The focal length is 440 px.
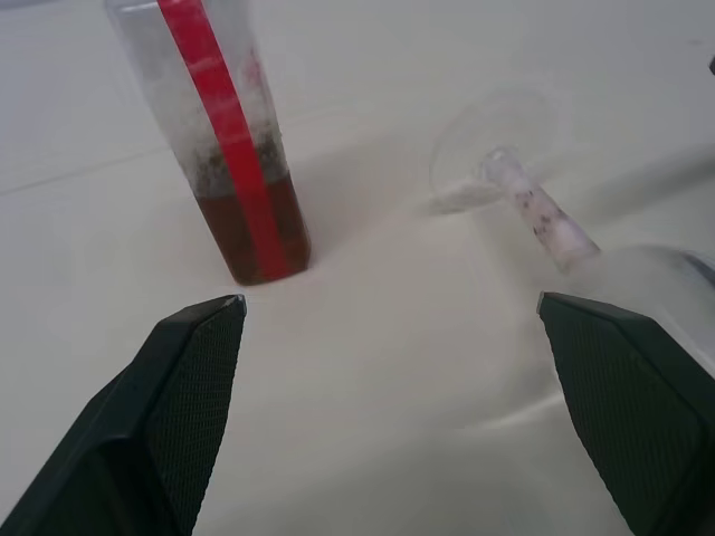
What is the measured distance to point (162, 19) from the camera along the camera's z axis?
129 mm

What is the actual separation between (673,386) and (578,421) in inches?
1.07

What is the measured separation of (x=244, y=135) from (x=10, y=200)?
0.690 feet

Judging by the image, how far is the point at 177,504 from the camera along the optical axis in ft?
0.214

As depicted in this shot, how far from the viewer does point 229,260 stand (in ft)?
0.678

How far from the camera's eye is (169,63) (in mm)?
138

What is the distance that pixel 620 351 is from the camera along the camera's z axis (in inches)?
2.89

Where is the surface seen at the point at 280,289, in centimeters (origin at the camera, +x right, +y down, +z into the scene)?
(-3.8, 1.0, 21.8)

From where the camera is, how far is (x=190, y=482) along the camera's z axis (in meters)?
0.070

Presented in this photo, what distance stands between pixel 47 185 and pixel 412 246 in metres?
0.239

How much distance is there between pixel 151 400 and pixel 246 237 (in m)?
0.142

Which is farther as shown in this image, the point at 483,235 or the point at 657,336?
the point at 483,235

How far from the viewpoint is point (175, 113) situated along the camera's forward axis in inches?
5.92

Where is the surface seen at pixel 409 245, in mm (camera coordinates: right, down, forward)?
(26, -13, 229)

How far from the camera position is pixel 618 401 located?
73 millimetres

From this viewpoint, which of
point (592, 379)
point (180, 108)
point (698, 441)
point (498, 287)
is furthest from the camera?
point (498, 287)

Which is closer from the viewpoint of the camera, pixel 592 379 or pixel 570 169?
pixel 592 379

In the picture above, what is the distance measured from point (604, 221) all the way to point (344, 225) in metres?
0.134

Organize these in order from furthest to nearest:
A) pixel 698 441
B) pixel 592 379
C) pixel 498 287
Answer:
pixel 498 287 > pixel 592 379 > pixel 698 441

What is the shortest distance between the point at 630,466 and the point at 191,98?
0.508 ft

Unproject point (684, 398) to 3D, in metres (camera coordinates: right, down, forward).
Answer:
(0.045, 0.018, 0.061)

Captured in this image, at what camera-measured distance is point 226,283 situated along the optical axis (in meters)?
0.222

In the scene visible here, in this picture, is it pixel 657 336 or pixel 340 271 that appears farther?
pixel 340 271
